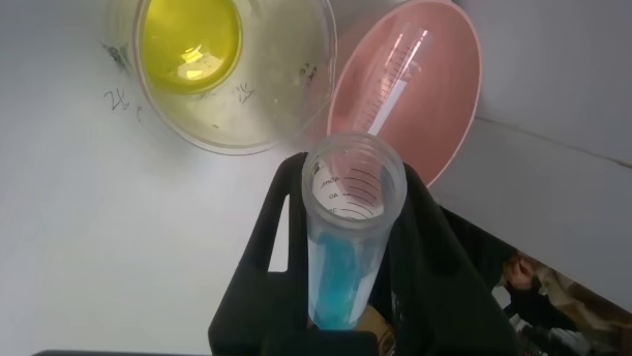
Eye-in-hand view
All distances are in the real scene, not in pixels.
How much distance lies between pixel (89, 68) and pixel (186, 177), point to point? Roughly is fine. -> 0.09m
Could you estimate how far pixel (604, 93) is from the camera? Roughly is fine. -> 0.28m
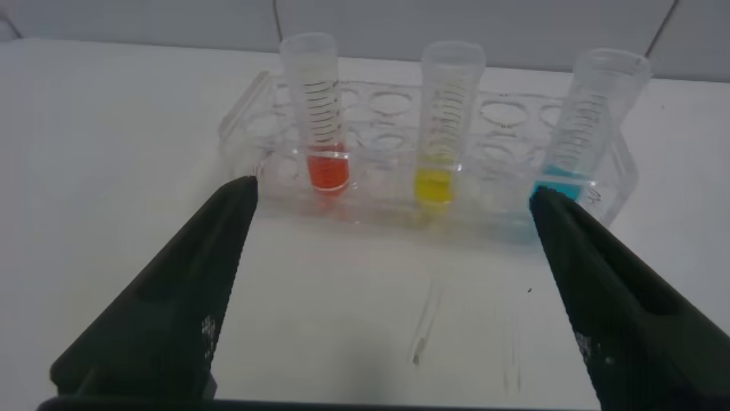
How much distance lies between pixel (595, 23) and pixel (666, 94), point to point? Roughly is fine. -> 0.10m
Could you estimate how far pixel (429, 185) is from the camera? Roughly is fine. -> 0.23m
